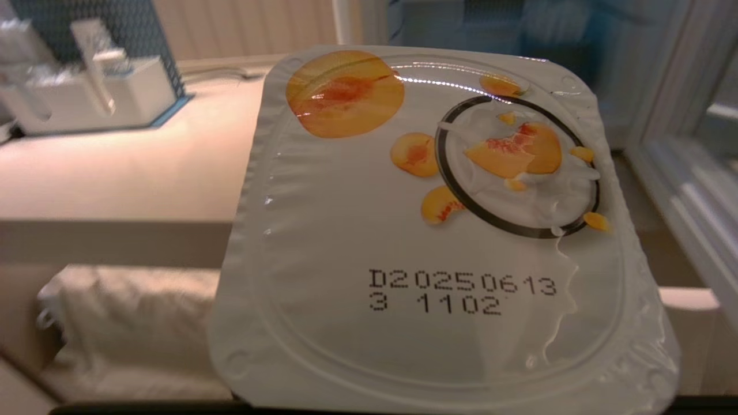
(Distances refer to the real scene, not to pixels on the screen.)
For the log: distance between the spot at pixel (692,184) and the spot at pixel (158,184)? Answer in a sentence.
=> From the spot at pixel (692,184) to the spot at pixel (158,184) it is 669 mm.
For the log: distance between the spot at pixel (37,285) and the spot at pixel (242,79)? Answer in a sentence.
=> From the spot at pixel (37,285) to the spot at pixel (242,79) it is 697 mm.
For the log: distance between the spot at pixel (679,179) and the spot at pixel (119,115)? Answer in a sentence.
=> From the spot at pixel (679,179) to the spot at pixel (119,115) it is 913 mm.
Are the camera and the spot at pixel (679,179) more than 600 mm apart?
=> No.
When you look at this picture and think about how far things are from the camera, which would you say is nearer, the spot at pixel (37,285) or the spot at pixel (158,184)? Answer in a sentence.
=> Between the spot at pixel (37,285) and the spot at pixel (158,184), the one that comes first in depth is the spot at pixel (158,184).
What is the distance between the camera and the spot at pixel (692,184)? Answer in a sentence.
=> By my estimate, the spot at pixel (692,184) is 360 mm from the camera.
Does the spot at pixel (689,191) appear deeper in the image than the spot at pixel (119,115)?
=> No.
